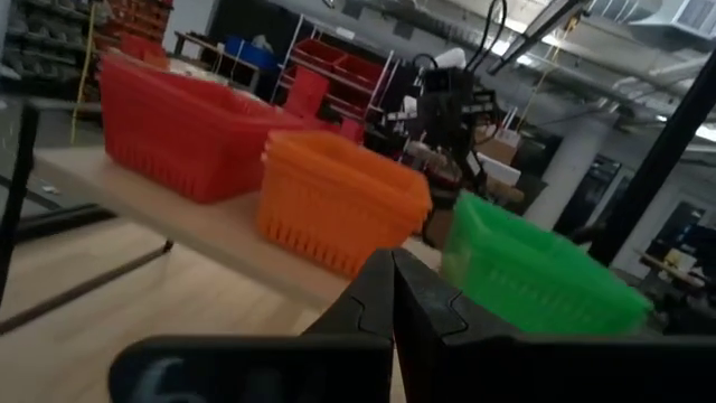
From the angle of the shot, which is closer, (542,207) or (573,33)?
(573,33)

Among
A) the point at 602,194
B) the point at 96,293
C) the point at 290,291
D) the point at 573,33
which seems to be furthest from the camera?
the point at 602,194

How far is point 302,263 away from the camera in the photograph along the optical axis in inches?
9.80

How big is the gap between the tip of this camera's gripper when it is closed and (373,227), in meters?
0.127

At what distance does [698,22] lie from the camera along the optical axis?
3491mm

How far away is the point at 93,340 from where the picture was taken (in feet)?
0.948

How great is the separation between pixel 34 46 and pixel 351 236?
14.926 ft

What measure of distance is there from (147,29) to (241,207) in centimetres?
543.1

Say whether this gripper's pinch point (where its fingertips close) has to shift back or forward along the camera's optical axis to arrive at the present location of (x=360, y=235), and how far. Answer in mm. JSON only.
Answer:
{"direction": "forward", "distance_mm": 131}

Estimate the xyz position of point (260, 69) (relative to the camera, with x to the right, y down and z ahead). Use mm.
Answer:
(-1375, -1853, 4960)

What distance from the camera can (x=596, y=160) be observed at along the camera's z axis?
5.072 meters

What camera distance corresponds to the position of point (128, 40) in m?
2.481

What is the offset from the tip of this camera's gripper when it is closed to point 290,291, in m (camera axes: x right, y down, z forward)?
(-0.054, 0.035, 0.117)

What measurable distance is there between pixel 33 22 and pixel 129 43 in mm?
1592

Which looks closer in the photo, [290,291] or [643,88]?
[290,291]

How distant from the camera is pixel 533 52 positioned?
4.859m

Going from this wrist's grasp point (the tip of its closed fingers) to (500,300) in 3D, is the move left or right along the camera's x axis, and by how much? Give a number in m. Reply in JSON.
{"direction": "right", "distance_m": 0.084}

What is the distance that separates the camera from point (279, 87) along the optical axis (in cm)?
502.9

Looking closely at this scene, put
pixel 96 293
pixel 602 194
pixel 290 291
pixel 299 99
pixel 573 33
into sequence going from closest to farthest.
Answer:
pixel 290 291 < pixel 96 293 < pixel 299 99 < pixel 573 33 < pixel 602 194

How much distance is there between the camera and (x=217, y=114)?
23.3 centimetres

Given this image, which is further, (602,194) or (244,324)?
(602,194)

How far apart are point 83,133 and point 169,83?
11.346 ft

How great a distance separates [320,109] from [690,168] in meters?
4.956

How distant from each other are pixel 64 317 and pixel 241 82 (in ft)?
17.202

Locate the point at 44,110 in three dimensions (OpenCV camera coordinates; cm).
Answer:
(-20.8, -6.2, 23.6)

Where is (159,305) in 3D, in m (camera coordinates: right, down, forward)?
(-0.197, 0.098, 0.353)

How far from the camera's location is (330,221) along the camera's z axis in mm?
241
